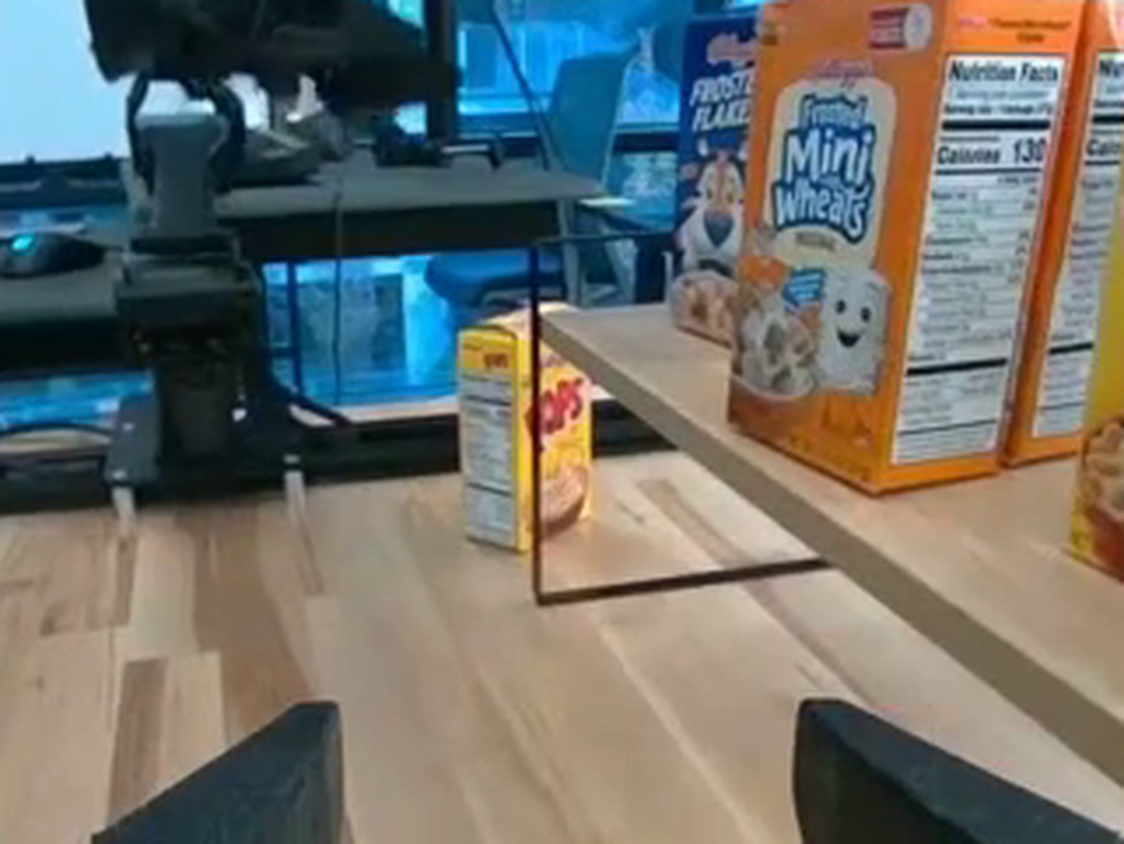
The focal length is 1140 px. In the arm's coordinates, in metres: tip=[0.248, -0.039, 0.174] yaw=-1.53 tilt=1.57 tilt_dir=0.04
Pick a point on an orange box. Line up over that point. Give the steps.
Orange box: at (1097, 106)
Where the gripper would land: below the picture
Error right in the picture ≈ 0.139 m
Error up in the picture ≈ 0.196 m
Picture right, in the arm's axes = (cos(yaw), sin(yaw)) = (cos(-1.53), sin(-1.53)) = (0.041, -0.999)
Picture up, in the arm's axes = (-sin(yaw), cos(yaw)) = (0.999, 0.041)
Move = error right × picture right + error up × picture up = 0.139 × (0.041, -0.999) + 0.196 × (0.999, 0.041) = (0.202, -0.131) m
Target = tip + move = (0.248, -0.039) + (0.202, -0.131) = (0.450, -0.170) m
Distance to move = √(0.202² + (-0.131)²) = 0.241 m
Lined up already (within 0.02 m)? 0.241 ≥ 0.02, so no
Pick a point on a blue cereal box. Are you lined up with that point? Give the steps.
Blue cereal box: at (723, 36)
Where the gripper would land: below the picture
Error right in the picture ≈ 0.081 m
Error up in the picture ≈ 0.368 m
Picture right, in the arm's axes = (cos(yaw), sin(yaw)) = (cos(-1.53), sin(-1.53)) = (0.041, -0.999)
Picture up, in the arm's axes = (-sin(yaw), cos(yaw)) = (0.999, 0.041)
Move = error right × picture right + error up × picture up = 0.081 × (0.041, -0.999) + 0.368 × (0.999, 0.041) = (0.371, -0.066) m
Target = tip + move = (0.248, -0.039) + (0.371, -0.066) = (0.619, -0.105) m
Distance to move = √(0.371² + (-0.066)²) = 0.377 m
Lined up (within 0.02 m)? 0.377 ≥ 0.02, so no
